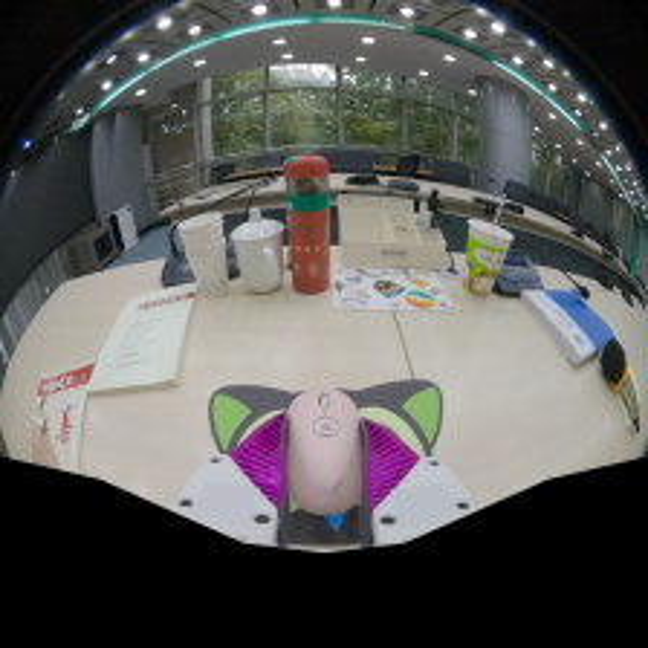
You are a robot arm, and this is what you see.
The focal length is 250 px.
1. Would you mind estimating how wide the red-orange bottle @ column 308, row 227 is?
[1] 2 inches
[2] 5 inches
1
2. Tell me the distance between the red-orange bottle @ column 308, row 227 and the green cup @ column 487, row 258.
[1] 12 inches
[2] 20 inches
1
3. Report the point-to-point distance between the white kettle @ column 258, row 253 and the pale pink computer mouse @ column 322, row 444.
[1] 8 inches
[2] 12 inches
2
4. What's the depth to the light table @ column 435, row 363?
[1] 12 inches
[2] 7 inches
1
5. Determine whether the white kettle @ column 258, row 253 or the colourful sheet @ column 391, row 290 is closer to the camera.
[1] the white kettle
[2] the colourful sheet
1
6. Which sits closer to the camera, the pale pink computer mouse @ column 322, row 444 or the green cup @ column 487, row 258, in this frame?
[1] the green cup
[2] the pale pink computer mouse
2
